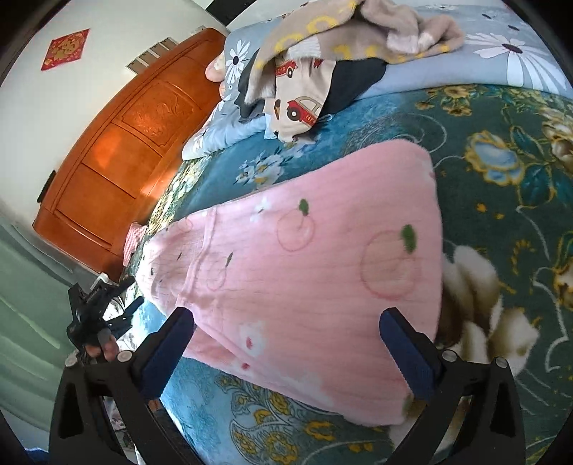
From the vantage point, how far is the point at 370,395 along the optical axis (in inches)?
3.70

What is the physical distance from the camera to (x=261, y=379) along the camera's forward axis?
6.19 inches

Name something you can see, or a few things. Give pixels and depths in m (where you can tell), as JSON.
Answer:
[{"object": "teal floral blanket", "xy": [509, 172]}, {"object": "pink garment", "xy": [304, 272]}, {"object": "orange wooden headboard", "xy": [118, 150], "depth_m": 0.782}, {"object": "light blue daisy quilt", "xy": [501, 47]}]

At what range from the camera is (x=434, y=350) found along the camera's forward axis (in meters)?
0.065

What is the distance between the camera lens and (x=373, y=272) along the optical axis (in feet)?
0.436

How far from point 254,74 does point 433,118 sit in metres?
0.308

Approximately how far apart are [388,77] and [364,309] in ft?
1.160

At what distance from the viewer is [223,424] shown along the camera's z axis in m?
0.178

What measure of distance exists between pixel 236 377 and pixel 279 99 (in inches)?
17.62

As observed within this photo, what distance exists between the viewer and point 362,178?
159 mm

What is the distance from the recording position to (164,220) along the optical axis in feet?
2.361

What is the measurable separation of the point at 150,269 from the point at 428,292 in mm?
520

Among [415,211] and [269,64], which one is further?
[269,64]

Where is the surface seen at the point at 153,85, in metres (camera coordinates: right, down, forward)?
(-0.727, -0.886, 0.806)

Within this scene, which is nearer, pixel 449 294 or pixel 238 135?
pixel 449 294

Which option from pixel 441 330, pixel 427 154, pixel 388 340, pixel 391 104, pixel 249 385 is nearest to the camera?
pixel 388 340

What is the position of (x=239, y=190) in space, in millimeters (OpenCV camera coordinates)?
(-91, -110, 427)

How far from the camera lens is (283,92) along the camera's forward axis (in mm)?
328
